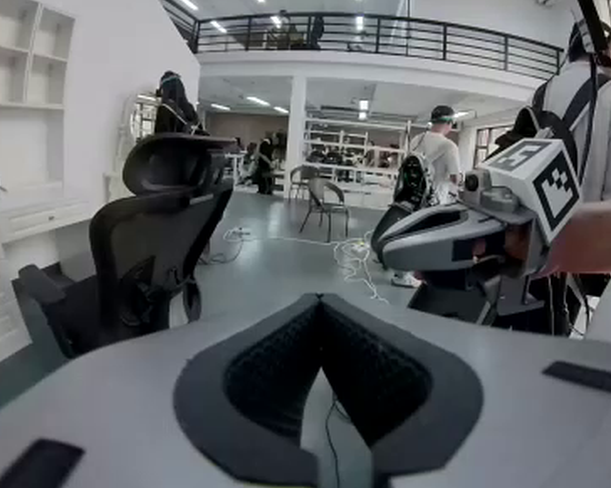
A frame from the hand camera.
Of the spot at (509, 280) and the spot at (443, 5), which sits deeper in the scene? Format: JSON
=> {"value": "spot at (443, 5)"}
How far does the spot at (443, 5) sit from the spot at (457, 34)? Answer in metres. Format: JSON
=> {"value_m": 0.89}
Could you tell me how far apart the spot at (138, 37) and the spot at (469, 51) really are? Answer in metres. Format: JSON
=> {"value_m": 5.45}
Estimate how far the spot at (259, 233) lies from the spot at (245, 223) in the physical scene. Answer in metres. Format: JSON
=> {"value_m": 0.40}
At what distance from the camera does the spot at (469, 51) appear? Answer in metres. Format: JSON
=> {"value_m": 3.34}
